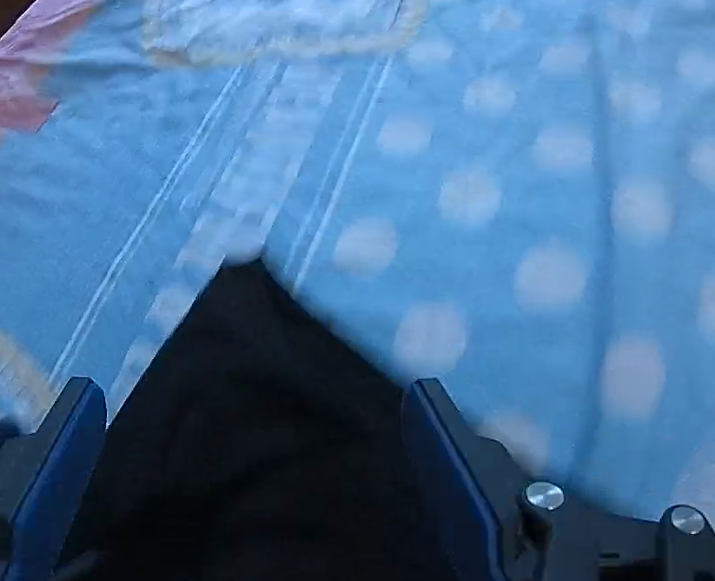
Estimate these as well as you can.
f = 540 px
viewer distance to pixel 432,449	10 cm
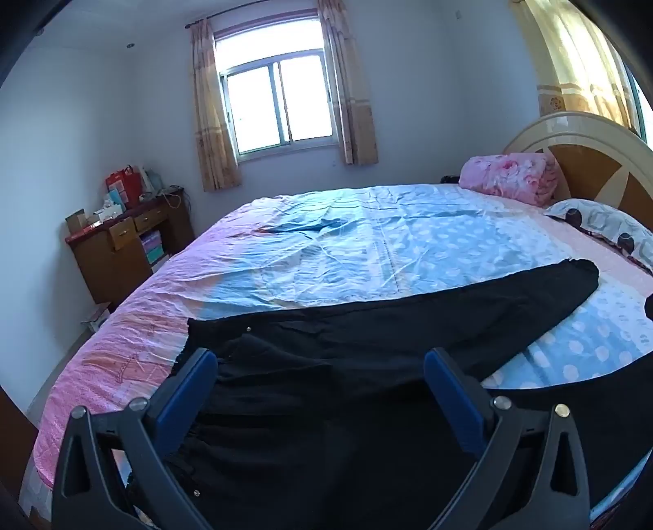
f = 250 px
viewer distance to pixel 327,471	17 cm
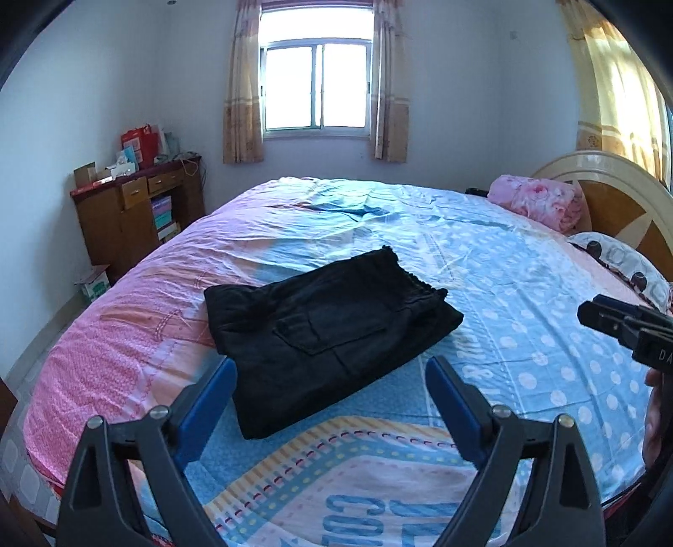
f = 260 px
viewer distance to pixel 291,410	20 cm
